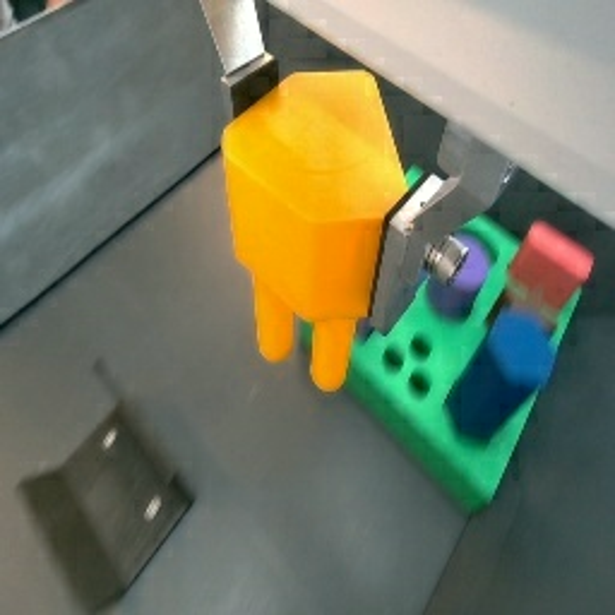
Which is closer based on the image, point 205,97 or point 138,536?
point 138,536

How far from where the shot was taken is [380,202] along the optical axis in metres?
0.117

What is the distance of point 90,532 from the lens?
0.349m

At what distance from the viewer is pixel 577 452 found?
0.342 m

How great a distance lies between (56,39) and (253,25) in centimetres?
47.6

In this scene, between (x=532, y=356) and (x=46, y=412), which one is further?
(x=46, y=412)

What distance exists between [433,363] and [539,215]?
0.204 m

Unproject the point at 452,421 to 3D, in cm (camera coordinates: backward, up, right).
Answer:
(-35.3, -8.1, 14.4)

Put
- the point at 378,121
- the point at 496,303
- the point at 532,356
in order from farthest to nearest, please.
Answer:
the point at 496,303 → the point at 532,356 → the point at 378,121

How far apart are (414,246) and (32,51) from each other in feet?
1.810

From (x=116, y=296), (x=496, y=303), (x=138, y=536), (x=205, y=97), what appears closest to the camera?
(x=138, y=536)

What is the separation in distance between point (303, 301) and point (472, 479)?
283 mm

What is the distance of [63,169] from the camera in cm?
48.0

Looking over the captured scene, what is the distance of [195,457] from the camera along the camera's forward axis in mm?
391

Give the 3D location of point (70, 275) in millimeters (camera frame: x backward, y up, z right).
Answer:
(-488, 32, -302)

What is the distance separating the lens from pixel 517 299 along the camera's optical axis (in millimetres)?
356

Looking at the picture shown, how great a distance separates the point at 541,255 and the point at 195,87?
498 millimetres

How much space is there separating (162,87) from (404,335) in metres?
0.434

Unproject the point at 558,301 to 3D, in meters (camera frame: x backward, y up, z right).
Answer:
(-0.402, 0.005, 0.279)

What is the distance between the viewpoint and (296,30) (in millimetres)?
548

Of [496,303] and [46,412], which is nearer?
[496,303]

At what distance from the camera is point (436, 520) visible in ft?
1.209

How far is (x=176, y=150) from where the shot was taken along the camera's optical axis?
1.827 feet
